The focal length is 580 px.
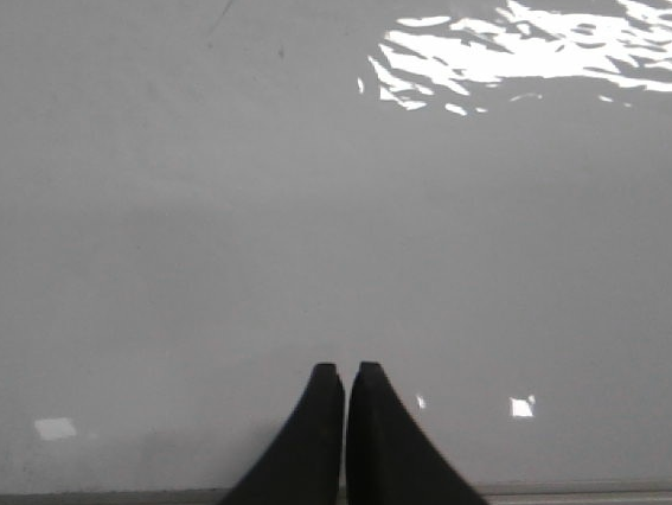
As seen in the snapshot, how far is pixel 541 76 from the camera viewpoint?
0.156 m

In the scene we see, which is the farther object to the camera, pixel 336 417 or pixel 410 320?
pixel 410 320

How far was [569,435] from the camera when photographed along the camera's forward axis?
145 millimetres

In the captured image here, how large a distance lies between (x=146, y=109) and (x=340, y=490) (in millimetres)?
113

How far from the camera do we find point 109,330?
154mm

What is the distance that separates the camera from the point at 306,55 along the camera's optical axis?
160 millimetres

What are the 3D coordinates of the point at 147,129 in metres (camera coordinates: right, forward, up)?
(-0.051, 0.160, 0.033)

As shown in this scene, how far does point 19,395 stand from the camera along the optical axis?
0.499 ft

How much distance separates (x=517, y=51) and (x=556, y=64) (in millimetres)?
11

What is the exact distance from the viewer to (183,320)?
15.3 centimetres

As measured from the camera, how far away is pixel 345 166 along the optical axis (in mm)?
156

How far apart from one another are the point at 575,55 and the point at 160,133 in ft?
0.377

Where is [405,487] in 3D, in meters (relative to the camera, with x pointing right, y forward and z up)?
(0.009, 0.073, -0.029)

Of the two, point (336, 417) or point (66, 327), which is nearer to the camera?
point (336, 417)

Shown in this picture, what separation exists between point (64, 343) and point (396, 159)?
0.099m

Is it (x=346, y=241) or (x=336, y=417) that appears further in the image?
(x=346, y=241)

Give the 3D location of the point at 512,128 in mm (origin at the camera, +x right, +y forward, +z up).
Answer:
(47, 155, 33)

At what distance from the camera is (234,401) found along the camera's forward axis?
0.493 ft

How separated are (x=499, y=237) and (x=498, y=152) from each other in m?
0.023

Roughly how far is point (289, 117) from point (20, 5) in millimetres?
82

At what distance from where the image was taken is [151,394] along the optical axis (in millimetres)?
151
